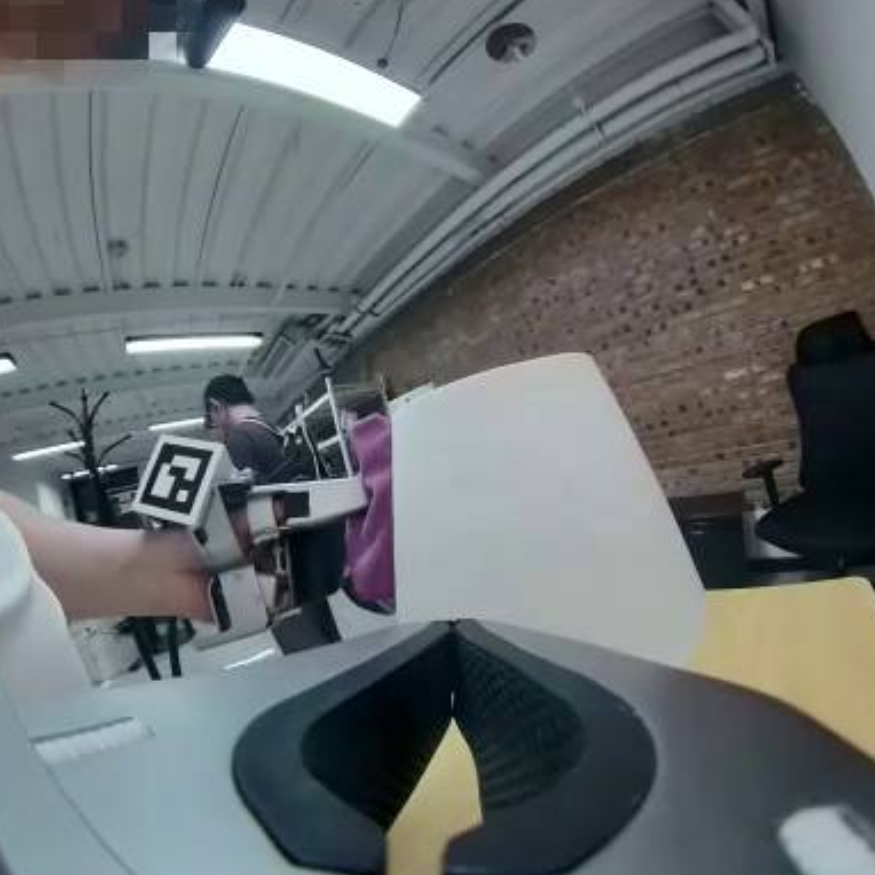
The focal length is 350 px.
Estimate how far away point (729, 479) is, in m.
1.56
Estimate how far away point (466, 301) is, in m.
2.62
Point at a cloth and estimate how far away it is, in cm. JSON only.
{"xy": [369, 514], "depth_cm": 25.1}
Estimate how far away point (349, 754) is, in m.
0.06
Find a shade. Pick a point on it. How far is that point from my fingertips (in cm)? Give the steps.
Where the fingertips would meet: at (432, 611), depth ~ 10.7 cm
Shade: at (518, 495), depth ~ 16.3 cm
Forward = object depth - fingertip depth = 16.3 - 10.7 = 5.6 cm
Right of the fingertips ~ 3.8 cm
Down from the fingertips ~ -3.0 cm
Distance = sqrt(forward**2 + right**2 + down**2) = sqrt(5.6**2 + 3.8**2 + (-3.0)**2) = 7.4 cm
